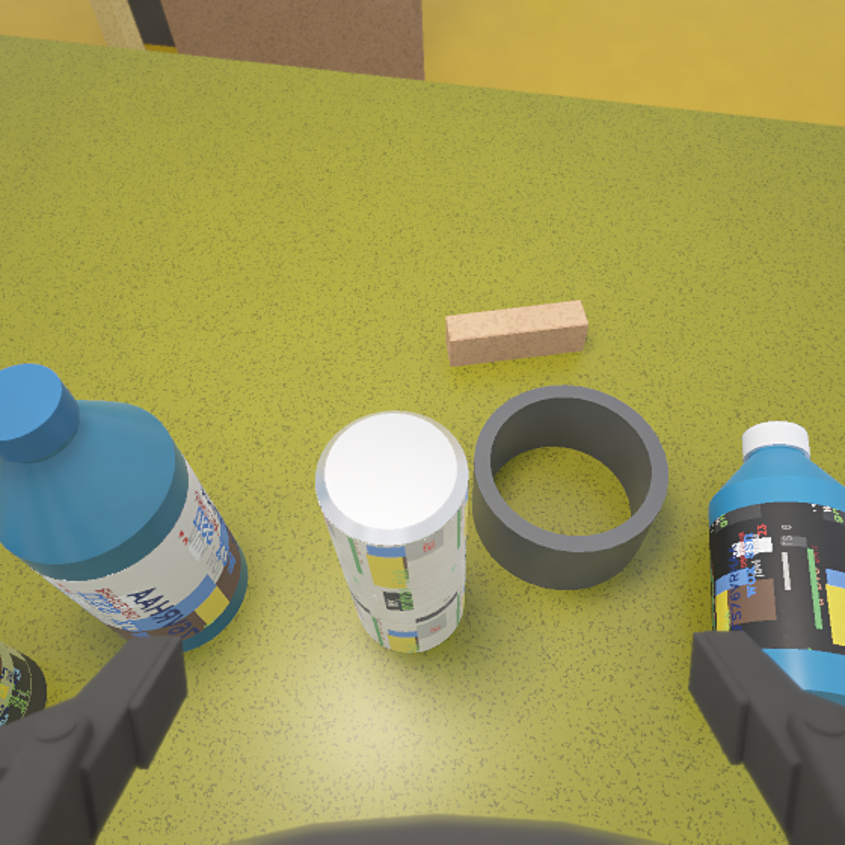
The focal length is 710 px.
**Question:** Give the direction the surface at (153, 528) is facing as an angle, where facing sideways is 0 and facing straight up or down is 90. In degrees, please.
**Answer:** ~1°.

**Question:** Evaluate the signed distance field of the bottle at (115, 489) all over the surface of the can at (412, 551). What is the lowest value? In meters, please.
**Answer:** ~0.057m.

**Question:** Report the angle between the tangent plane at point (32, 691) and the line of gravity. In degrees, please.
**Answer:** ~1°.

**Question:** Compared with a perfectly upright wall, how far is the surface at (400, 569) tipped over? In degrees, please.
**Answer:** ~0°.

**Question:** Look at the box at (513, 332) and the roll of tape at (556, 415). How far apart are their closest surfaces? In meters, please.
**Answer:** ~0.056m.

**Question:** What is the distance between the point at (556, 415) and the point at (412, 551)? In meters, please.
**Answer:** ~0.162m.

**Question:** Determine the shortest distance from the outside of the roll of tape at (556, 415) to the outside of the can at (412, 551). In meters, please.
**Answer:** ~0.020m.

